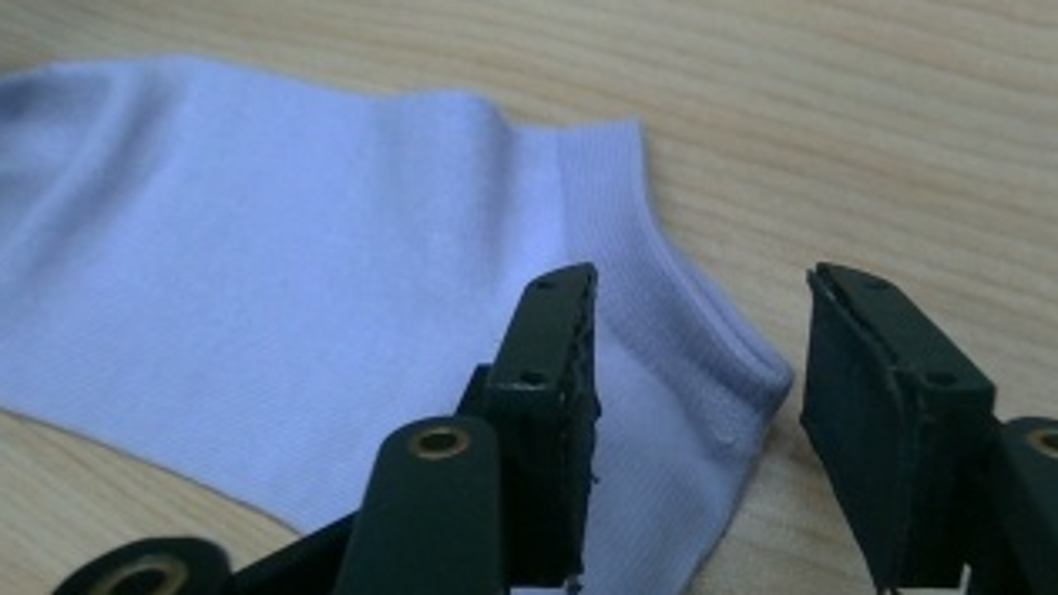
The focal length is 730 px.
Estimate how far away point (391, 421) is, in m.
0.12
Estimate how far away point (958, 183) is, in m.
0.14
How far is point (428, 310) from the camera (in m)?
0.13
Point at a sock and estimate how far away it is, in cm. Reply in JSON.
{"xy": [267, 277], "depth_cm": 13.8}
